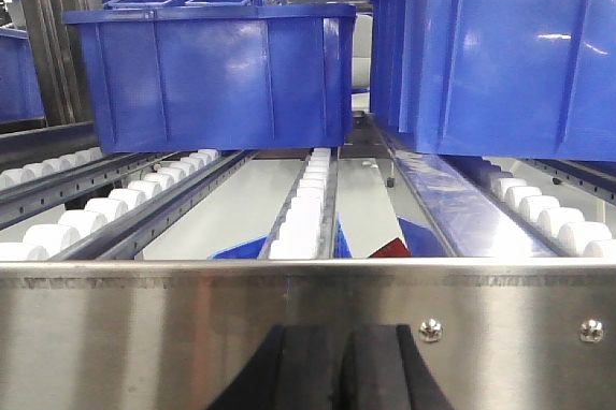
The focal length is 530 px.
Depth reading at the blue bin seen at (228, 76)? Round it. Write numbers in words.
Sixty-five centimetres.
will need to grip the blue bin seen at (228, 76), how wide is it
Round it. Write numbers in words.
Seventeen centimetres.
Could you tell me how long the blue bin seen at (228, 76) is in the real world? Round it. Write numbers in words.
Thirty-two centimetres.
